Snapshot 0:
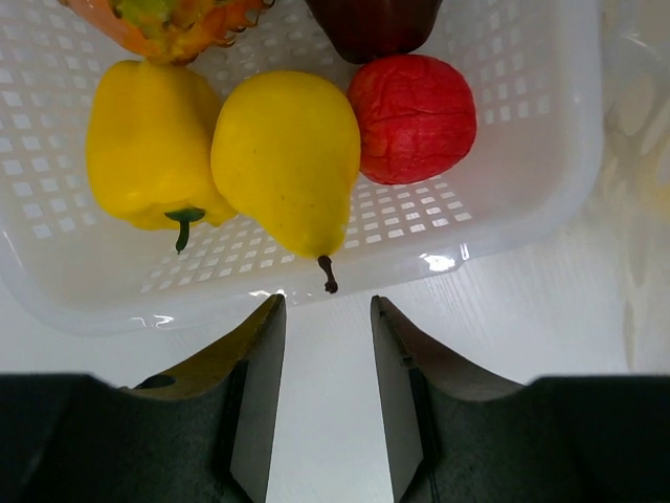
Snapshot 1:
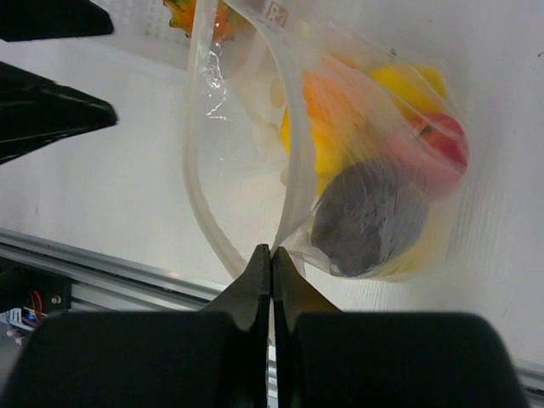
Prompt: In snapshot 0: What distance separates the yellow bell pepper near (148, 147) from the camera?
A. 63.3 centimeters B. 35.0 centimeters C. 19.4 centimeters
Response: C

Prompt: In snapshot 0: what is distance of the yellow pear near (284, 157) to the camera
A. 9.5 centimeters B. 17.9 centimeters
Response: B

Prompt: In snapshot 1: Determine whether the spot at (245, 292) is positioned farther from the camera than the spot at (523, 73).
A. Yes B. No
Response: B

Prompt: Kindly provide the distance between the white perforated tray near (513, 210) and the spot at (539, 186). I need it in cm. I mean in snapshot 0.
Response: 1.4 centimeters

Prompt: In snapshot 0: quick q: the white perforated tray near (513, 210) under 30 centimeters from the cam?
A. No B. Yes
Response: B

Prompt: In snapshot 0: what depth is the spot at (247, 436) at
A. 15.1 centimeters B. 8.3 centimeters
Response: B

